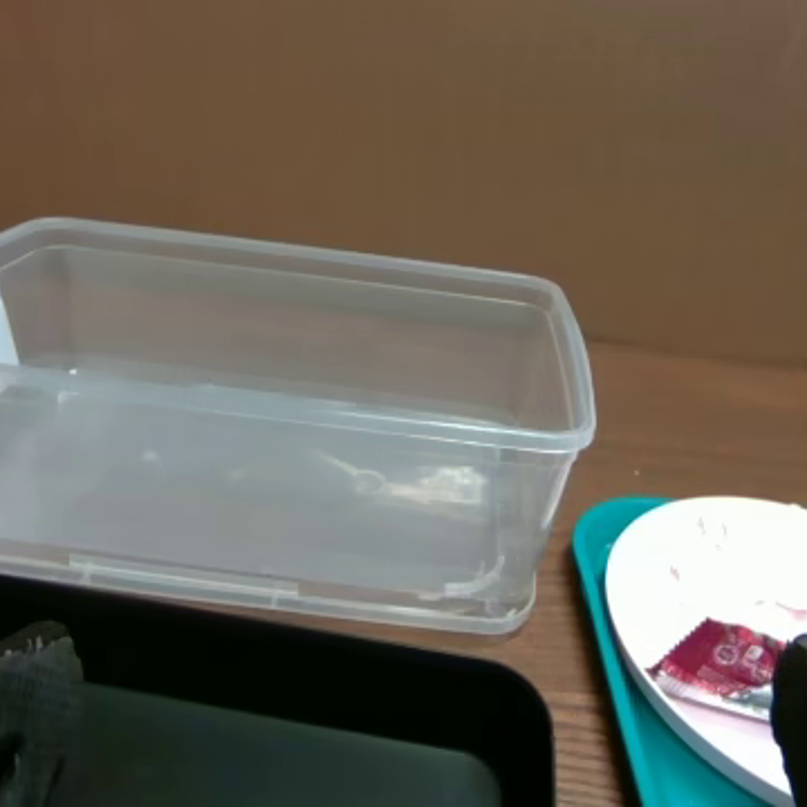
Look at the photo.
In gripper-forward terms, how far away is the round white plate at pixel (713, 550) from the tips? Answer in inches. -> About 9.1 inches along the axis.
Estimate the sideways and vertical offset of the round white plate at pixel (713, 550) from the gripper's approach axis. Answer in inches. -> The sideways and vertical offset from the gripper's axis to the round white plate at pixel (713, 550) is 5.7 inches to the right and 6.2 inches down.
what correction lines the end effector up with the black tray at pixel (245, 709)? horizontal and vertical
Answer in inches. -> Go 2.8 inches to the left and 6.0 inches down.
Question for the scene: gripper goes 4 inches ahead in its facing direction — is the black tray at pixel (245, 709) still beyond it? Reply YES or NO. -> YES
